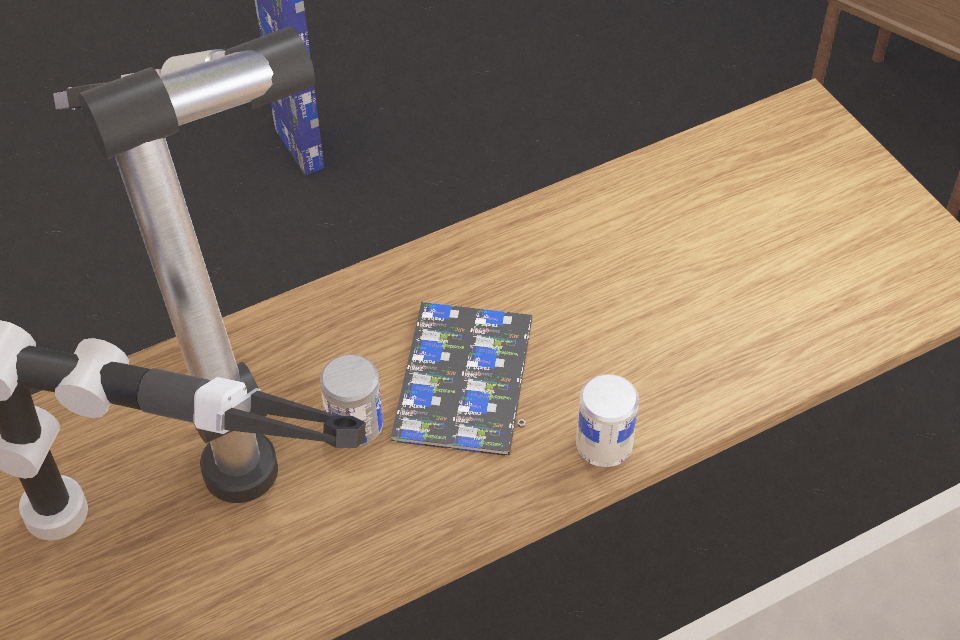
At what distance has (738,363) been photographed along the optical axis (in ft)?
6.616

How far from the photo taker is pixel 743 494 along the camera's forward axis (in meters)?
2.911

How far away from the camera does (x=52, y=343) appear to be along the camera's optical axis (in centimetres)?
315.2

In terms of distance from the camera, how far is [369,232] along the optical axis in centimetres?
334.2

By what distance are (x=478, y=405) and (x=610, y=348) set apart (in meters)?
0.208

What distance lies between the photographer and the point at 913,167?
3459 mm

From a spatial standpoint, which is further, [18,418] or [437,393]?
[437,393]

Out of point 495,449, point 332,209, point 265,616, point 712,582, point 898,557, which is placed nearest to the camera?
point 898,557

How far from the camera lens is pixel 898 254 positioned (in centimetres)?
213.6

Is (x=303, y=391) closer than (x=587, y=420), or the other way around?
(x=587, y=420)

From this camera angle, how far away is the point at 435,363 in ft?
6.582

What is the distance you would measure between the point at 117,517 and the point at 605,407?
0.630m

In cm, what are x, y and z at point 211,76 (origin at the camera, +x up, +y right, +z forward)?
(26.3, -29.0, 160.1)

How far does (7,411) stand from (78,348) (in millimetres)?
109

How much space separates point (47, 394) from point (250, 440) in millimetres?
340

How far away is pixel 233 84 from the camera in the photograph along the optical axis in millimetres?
1621

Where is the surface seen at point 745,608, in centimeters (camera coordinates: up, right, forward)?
(-26.2, 24.1, 135.0)
